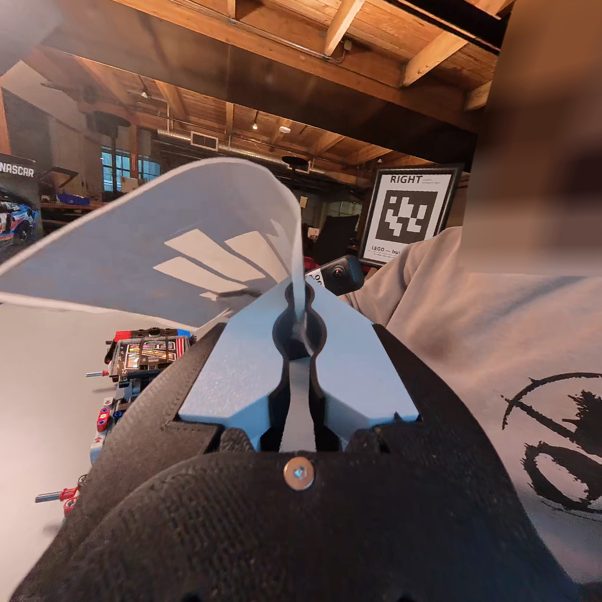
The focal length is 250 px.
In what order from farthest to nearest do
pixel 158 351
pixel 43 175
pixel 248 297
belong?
pixel 43 175 → pixel 158 351 → pixel 248 297

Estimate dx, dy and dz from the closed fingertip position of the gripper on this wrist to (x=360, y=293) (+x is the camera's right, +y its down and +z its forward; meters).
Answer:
(0.121, 0.000, 0.361)

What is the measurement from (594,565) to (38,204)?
988 mm

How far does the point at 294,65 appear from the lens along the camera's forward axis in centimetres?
335.2

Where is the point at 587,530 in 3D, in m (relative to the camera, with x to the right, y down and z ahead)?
(0.214, 0.171, 0.189)

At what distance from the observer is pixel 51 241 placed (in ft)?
0.337

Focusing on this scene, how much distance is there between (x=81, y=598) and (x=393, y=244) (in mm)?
851

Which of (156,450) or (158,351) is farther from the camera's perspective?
(158,351)

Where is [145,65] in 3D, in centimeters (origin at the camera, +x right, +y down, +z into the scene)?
(-203.0, -308.1, 330.7)

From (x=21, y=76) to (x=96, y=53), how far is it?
89.19 inches

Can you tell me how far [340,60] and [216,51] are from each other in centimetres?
164.0

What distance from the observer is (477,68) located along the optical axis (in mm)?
3430

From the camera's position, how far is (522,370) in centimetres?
24.6

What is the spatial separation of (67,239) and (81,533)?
0.108m

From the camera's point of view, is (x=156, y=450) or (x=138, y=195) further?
(x=138, y=195)

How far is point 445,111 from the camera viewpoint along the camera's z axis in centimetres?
389.8

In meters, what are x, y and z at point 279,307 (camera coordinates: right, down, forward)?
(-0.009, 0.003, 0.105)

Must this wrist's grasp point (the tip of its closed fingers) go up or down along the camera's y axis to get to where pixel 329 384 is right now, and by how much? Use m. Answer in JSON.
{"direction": "down", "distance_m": 0.039}

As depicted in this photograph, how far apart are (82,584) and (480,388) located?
1.057ft

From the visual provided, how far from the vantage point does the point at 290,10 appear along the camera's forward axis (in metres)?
3.137

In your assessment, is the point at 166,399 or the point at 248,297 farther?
the point at 248,297

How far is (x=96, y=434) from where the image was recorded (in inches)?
8.87

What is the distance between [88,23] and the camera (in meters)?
2.950

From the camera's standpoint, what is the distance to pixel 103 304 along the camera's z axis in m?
0.137

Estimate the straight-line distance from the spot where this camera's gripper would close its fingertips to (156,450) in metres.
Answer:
0.112

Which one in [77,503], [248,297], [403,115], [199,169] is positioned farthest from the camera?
[403,115]

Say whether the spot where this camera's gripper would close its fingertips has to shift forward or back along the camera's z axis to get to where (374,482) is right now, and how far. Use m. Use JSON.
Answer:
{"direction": "back", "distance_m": 0.104}
